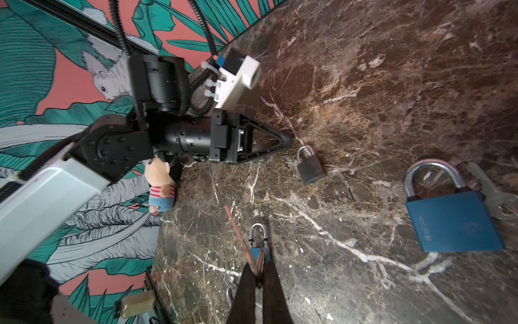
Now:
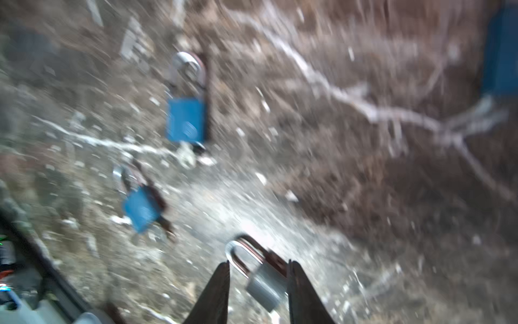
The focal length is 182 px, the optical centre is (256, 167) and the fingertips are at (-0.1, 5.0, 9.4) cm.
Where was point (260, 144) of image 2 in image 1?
[302, 274]
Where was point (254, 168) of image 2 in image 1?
[302, 293]
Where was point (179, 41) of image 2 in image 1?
[254, 212]
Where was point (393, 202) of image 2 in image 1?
out of view
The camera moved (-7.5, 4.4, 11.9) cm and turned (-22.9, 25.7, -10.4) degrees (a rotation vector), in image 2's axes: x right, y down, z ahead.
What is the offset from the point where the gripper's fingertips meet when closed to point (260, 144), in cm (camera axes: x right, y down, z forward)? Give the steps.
Match in image 1: (302, 274)
Lens distortion: small
Without the rotation = (302, 274) rotated by (22.9, -25.7, 10.4) degrees = (206, 190)
Disparity in x = 206 − 260 = -54 px
Pixels from centre = 206 − 256 = -50 px
Depth = (focal length × move right − pixels from centre × move ahead) / disparity = (182 × (-7.5) − (-50) × 11.9) / (-54) = (-1365 − (-595)) / (-54) = -770 / (-54) = 14.3 cm
Right of the camera = (x − centre x) × depth / focal length = (260 − 256) × 14.3 / 182 = 0.3 cm
Down from the camera = (y − centre y) × depth / focal length = (144 − 167) × 14.3 / 182 = -1.8 cm
Offset = (right, down, depth) − fingertips = (0.3, -1.8, 14.3) − (-0.1, 5.0, 9.4) = (0.4, -6.8, 4.9) cm
Between the fingers? no
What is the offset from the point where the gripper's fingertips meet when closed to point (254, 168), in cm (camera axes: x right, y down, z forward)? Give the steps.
Match in image 1: (302, 293)
Lens distortion: small
Without the rotation = (302, 293) rotated by (22.9, -25.7, 10.4) degrees = (203, 204)
Disparity in x = 203 − 254 = -51 px
Pixels from centre = 203 − 256 = -53 px
Depth = (focal length × move right − pixels from centre × move ahead) / disparity = (182 × (-7.5) − (-53) × 11.9) / (-51) = (-1365 − (-630.7)) / (-51) = -734.3 / (-51) = 14.4 cm
Right of the camera = (x − centre x) × depth / focal length = (254 − 256) × 14.4 / 182 = -0.2 cm
Down from the camera = (y − centre y) × depth / focal length = (168 − 167) × 14.4 / 182 = 0.1 cm
Offset = (right, down, depth) − fingertips = (-0.2, 0.1, 14.4) − (-0.1, 5.0, 9.4) = (-0.1, -4.9, 5.0) cm
Between the fingers? no
